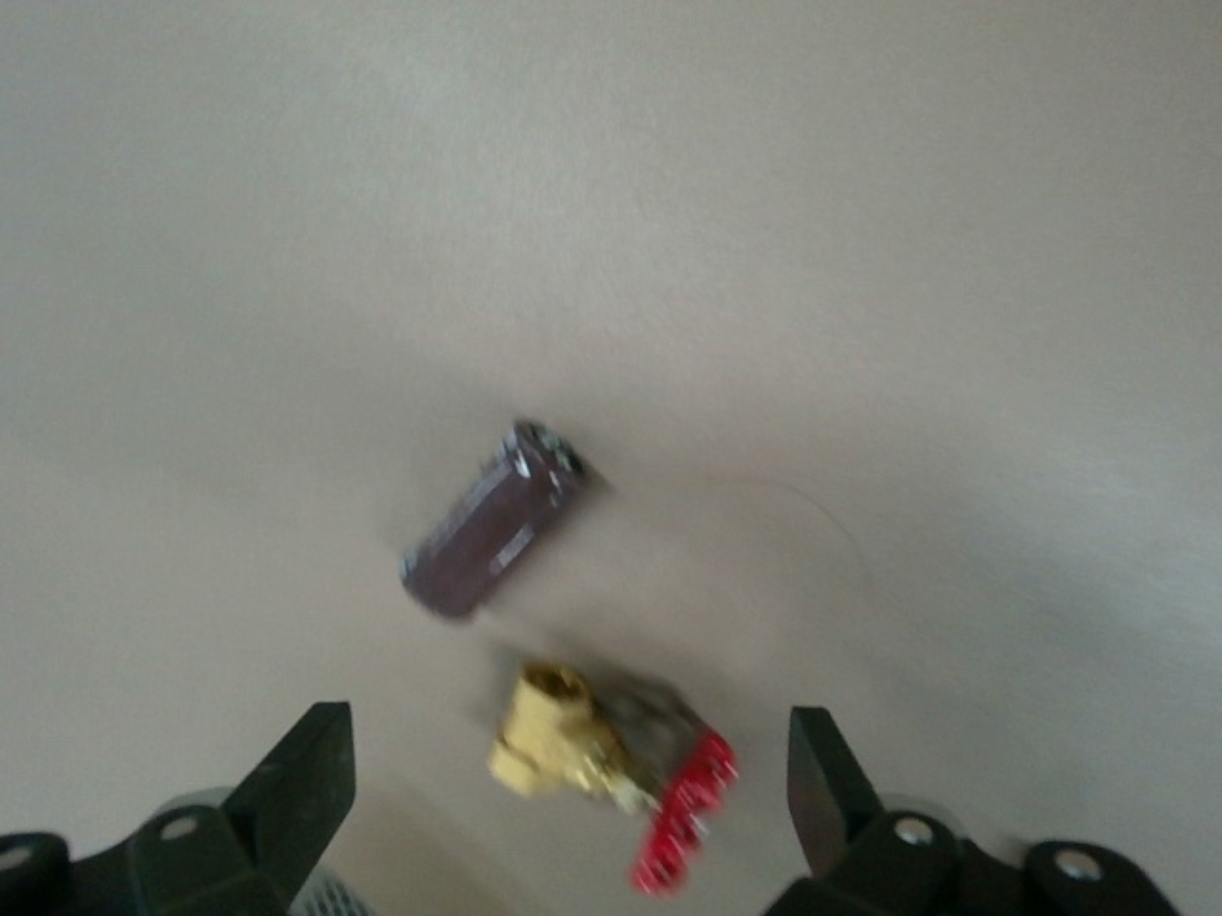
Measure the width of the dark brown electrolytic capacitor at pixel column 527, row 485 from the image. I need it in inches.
The real width of the dark brown electrolytic capacitor at pixel column 527, row 485 is roughly 1.0 in.
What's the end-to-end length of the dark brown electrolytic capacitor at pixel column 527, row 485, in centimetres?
The span of the dark brown electrolytic capacitor at pixel column 527, row 485 along its longest direction is 6.6 cm.
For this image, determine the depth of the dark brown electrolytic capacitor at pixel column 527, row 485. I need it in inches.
Relative to the camera, the dark brown electrolytic capacitor at pixel column 527, row 485 sits at a depth of 8.7 in.
